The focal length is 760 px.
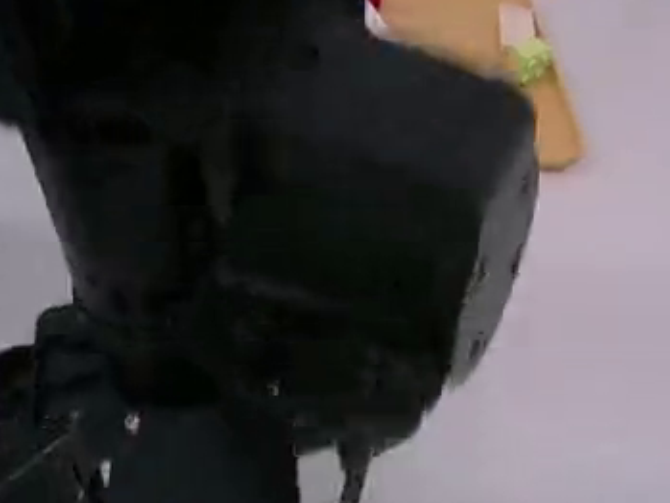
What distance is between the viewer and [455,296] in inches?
5.78

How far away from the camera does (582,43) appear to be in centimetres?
67.8

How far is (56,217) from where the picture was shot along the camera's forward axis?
0.648 ft

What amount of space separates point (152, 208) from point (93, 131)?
0.080 feet

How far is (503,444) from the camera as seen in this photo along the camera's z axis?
430 millimetres

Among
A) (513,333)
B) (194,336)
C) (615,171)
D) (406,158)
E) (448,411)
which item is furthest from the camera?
(615,171)

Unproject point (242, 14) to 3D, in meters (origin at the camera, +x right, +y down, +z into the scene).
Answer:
(-0.020, -0.052, 0.164)

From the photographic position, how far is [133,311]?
8.24 inches

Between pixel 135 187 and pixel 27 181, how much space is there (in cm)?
38.9

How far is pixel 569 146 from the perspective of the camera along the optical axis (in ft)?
1.909

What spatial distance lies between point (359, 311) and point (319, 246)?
0.054ft

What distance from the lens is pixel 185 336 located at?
0.701 feet

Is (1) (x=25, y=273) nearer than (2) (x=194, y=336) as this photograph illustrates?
No

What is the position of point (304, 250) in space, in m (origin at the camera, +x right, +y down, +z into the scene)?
(-0.006, 0.000, 0.156)

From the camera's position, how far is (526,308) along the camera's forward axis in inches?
19.20

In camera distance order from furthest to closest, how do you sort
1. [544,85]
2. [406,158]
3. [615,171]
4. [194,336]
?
[544,85] > [615,171] > [194,336] > [406,158]

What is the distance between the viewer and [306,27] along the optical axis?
16.0cm

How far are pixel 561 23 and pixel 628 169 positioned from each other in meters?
0.198

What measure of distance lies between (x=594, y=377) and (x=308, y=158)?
36.8 centimetres

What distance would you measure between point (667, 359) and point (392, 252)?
38.6 cm

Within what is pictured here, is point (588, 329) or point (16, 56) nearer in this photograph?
point (16, 56)

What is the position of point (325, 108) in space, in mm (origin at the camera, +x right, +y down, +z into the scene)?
(-2, -27, 142)
